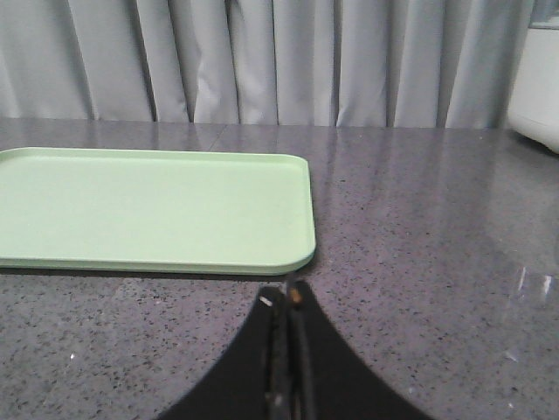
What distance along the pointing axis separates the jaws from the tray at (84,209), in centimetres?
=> 27.4 cm
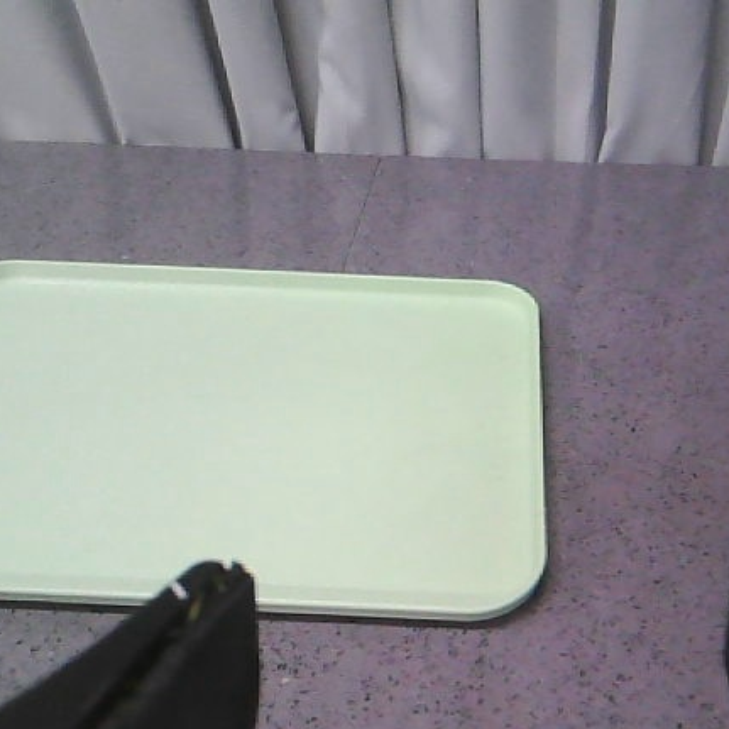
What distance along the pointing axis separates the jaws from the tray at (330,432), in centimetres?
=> 30.7 cm
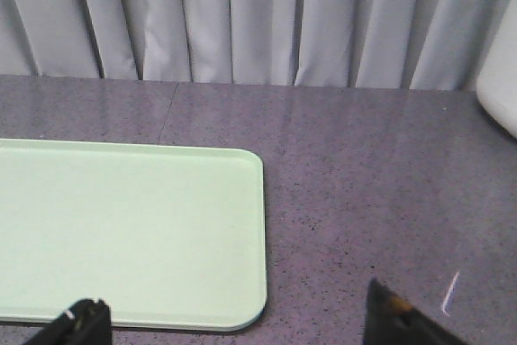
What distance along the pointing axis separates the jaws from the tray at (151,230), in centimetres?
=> 30.6 cm
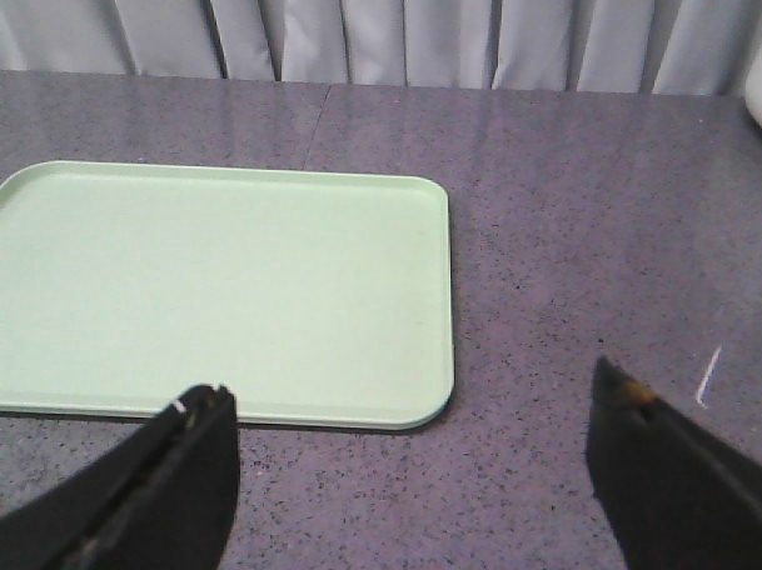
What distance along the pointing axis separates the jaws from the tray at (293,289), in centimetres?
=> 30.6 cm
